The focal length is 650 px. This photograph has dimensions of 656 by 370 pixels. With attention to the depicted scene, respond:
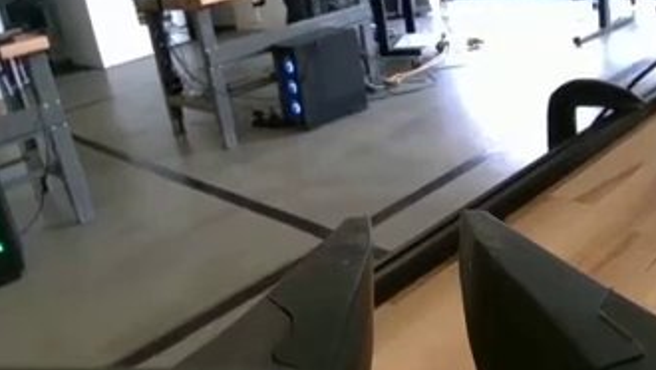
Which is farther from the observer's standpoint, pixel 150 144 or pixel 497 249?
pixel 150 144

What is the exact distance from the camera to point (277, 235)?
2.41m

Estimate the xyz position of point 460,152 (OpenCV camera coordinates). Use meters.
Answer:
(0.588, -0.148, 2.836)

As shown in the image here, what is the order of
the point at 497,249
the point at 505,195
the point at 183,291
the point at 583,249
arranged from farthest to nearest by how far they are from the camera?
1. the point at 183,291
2. the point at 505,195
3. the point at 583,249
4. the point at 497,249

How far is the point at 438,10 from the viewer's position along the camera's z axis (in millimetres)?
4935

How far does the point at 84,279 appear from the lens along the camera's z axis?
2.37m

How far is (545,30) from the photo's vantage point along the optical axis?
4.45m

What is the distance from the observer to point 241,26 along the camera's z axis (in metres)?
3.66

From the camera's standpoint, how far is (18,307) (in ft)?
7.47

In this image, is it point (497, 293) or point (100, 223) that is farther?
point (100, 223)

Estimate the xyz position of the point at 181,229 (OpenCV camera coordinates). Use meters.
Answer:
(-0.577, 0.173, 2.608)

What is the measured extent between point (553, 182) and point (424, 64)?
3771 mm

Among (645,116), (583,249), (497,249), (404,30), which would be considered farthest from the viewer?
(404,30)

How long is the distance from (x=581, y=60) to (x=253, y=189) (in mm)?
2026

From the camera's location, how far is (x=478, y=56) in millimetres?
4283

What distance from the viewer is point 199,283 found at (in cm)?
219.4

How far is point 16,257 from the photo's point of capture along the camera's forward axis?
2.52m

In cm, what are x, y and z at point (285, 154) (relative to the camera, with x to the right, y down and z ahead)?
(-20.9, -15.8, 321.5)

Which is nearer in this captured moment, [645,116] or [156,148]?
[645,116]

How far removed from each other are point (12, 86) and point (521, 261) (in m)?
3.01

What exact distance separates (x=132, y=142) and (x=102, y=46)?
2147 mm

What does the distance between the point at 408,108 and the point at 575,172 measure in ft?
9.79

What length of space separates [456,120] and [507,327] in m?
3.24
